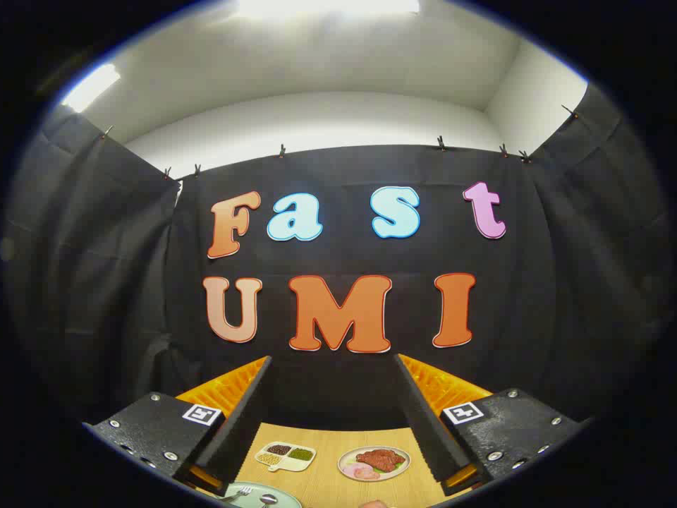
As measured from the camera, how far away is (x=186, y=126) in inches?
48.39

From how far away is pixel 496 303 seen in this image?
2.181ft

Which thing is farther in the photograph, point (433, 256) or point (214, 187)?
point (214, 187)

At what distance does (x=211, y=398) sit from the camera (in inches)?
3.00

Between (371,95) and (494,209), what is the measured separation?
1.030m

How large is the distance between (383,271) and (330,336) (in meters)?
0.309

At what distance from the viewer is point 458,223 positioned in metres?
0.742

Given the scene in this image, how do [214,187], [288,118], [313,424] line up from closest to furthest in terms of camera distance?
1. [313,424]
2. [214,187]
3. [288,118]

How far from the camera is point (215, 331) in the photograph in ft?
2.667

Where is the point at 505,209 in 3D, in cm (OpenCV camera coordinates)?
(65.6, -20.6, 71.9)

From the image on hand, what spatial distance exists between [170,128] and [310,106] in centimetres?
133.0

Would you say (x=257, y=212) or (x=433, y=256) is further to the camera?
(x=257, y=212)

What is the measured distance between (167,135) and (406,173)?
1910 millimetres

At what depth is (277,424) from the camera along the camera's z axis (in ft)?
2.232

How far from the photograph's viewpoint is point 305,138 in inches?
38.85

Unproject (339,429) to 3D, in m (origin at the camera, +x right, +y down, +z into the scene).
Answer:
(0.007, 0.776, 0.644)

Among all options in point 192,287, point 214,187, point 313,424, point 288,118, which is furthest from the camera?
point 288,118

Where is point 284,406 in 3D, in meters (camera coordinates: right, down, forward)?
(-0.211, 0.684, 0.698)

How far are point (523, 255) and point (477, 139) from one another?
0.717 meters

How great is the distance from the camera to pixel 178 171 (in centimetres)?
108.7

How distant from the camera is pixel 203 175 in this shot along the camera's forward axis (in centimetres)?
98.6

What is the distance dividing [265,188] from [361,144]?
18.83 inches

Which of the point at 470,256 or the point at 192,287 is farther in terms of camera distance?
the point at 192,287
